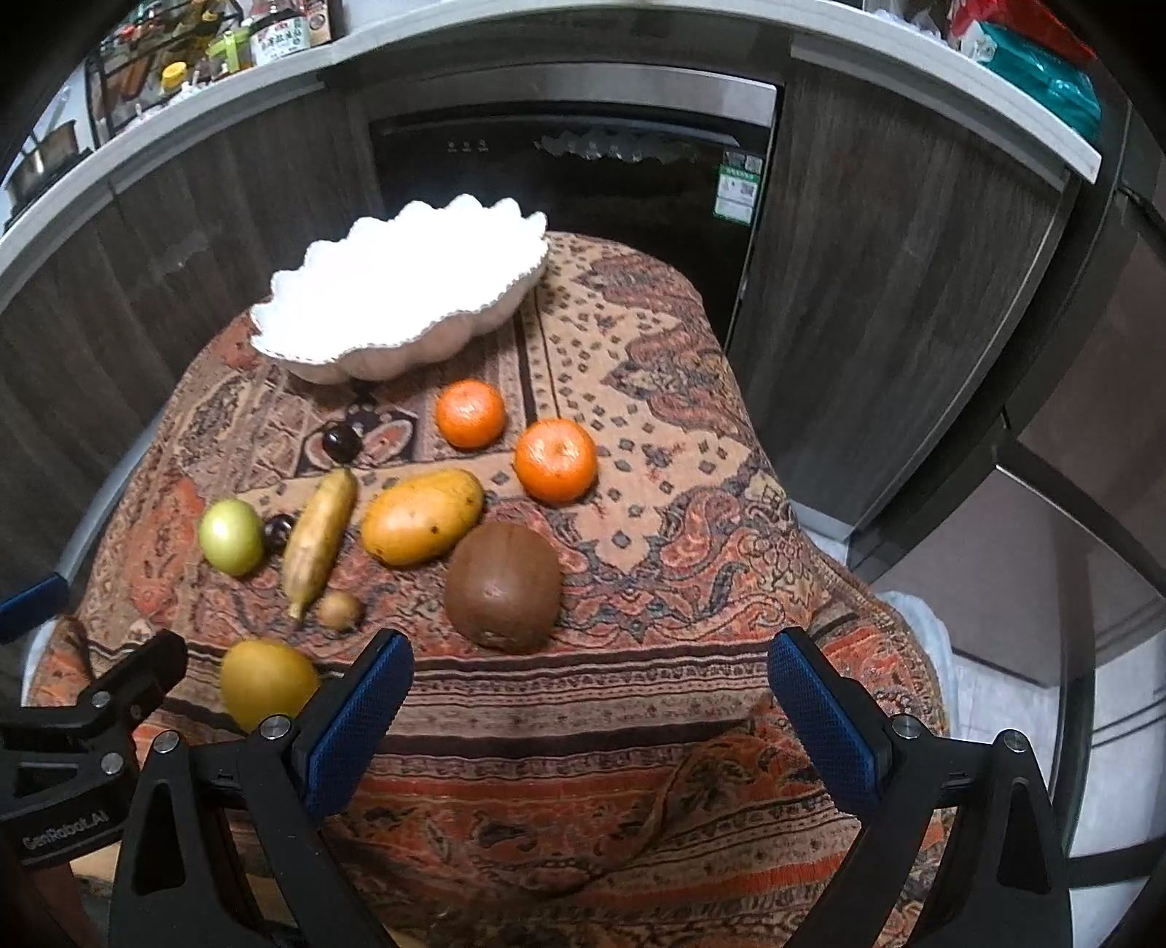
What does the kiwi at column 503, row 580 measure across, in centimeters? No need to be exact.
Answer: 5 centimeters
From the camera, how far is the kiwi at column 503, row 580, in centimeters? No need to be exact.
Answer: 19 centimeters
Where along the depth axis is the white scalloped bowl, counting from the camera, in centimeters? No need to be exact.
Answer: 39 centimeters
